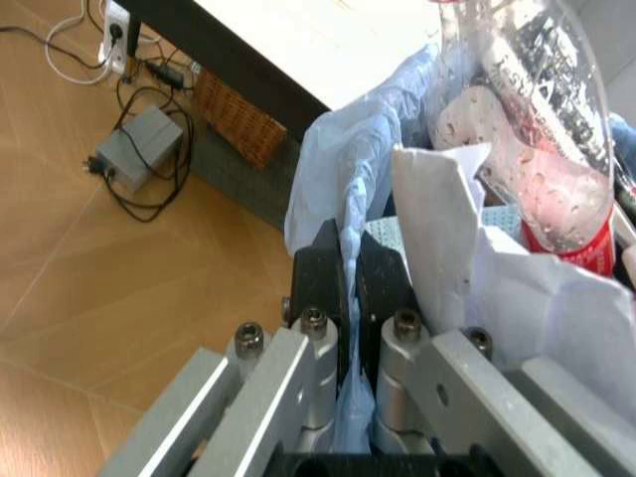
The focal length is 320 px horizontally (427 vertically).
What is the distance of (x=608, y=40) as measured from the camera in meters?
1.144

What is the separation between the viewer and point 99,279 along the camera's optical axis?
814mm

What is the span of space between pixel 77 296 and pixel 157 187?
337 millimetres

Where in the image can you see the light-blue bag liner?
[343, 169]

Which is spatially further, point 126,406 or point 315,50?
point 126,406

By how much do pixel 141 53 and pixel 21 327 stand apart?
837mm

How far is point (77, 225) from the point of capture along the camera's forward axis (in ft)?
2.759

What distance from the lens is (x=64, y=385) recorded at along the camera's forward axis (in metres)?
0.691

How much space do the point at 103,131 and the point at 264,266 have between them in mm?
593

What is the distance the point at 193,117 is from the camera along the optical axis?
3.843ft

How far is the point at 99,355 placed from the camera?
2.451 feet

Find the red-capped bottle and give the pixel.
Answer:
(541,130)

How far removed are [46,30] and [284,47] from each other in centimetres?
125.1

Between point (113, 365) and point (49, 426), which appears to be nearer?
point (49, 426)

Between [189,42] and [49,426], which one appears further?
[49,426]

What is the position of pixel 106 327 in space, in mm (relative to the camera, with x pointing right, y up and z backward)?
(-512, -165, -778)

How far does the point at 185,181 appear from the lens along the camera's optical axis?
107.1 centimetres

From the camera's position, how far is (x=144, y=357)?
0.793 metres

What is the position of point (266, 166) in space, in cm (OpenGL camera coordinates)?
(-17.3, 18.9, -113.2)
